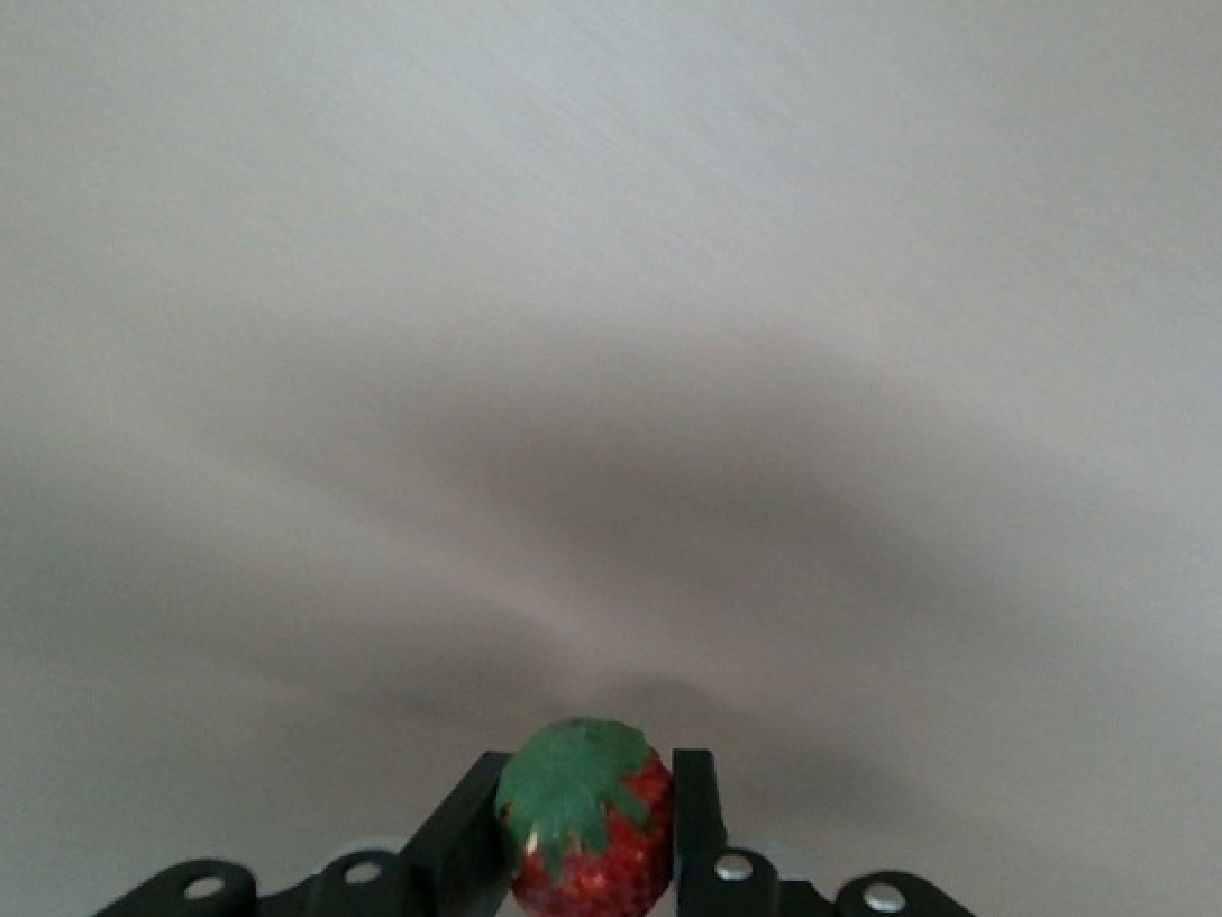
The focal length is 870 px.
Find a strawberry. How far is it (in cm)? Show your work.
Position in the image: (582, 796)
Endpoints: (502, 824), (670, 824)
Size in pixels = 670 − 502 = 168 px
Actual size ≈ 2.6 cm
Depth = focal length × actual size ÷ size in pixels = 870 × 2.6 ÷ 168 = 13.5 cm
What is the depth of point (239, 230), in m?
0.165
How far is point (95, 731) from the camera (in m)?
0.188
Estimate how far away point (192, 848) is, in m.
0.195
